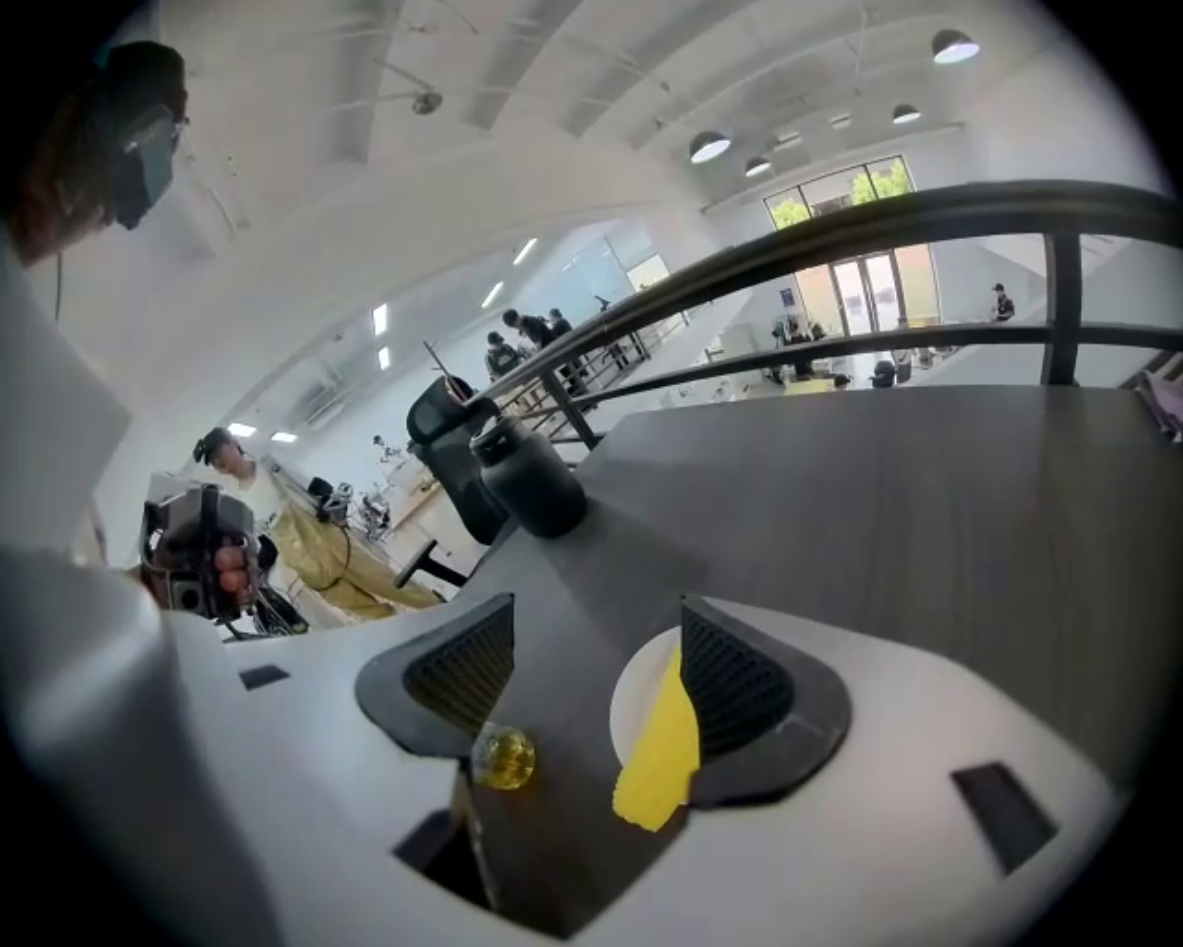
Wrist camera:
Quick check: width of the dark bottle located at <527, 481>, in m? 0.128 m
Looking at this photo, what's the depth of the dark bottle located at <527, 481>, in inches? 17.0 in
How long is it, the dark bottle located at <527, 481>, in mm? 219 mm
